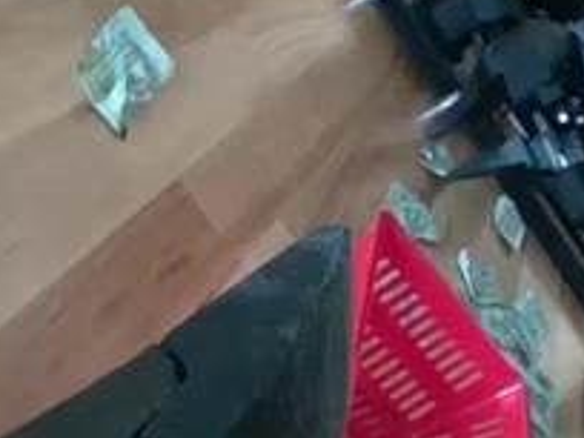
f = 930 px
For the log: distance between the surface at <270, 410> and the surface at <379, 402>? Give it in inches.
14.1

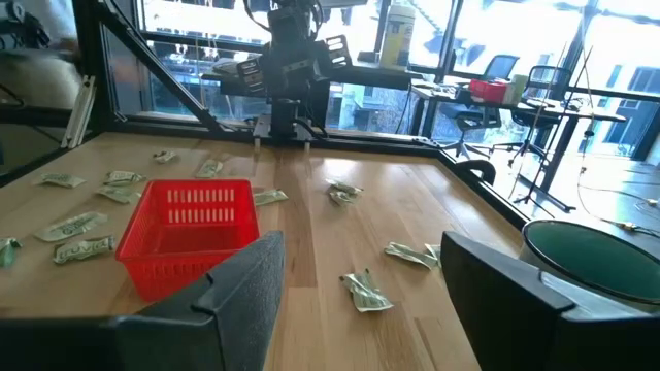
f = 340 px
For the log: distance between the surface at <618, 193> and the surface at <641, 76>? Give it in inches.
38.4

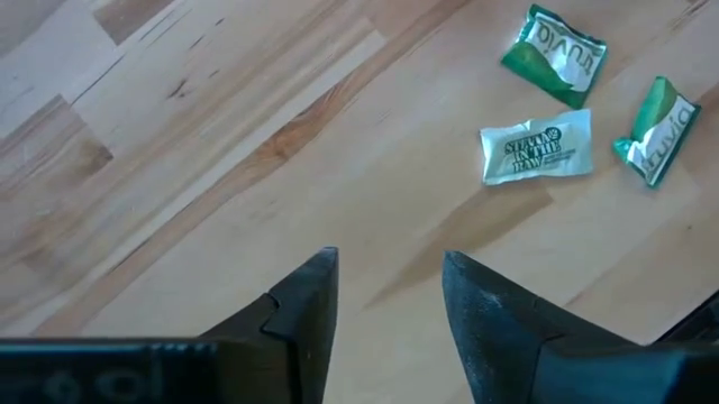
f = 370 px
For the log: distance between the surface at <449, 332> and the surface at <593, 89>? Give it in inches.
6.2

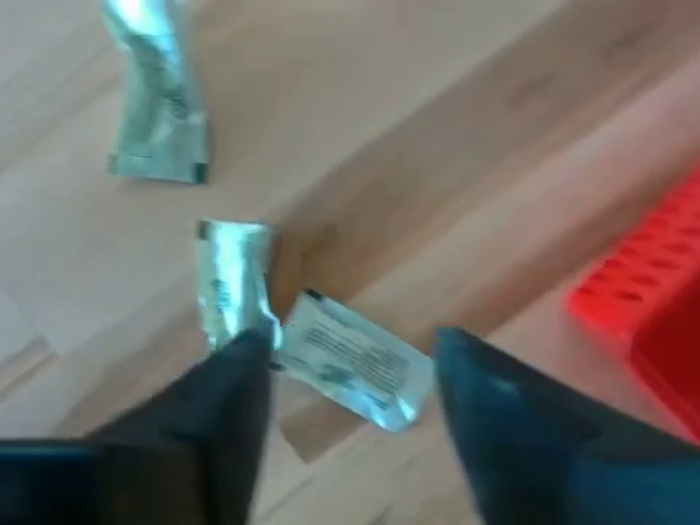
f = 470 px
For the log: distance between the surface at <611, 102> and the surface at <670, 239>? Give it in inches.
2.3

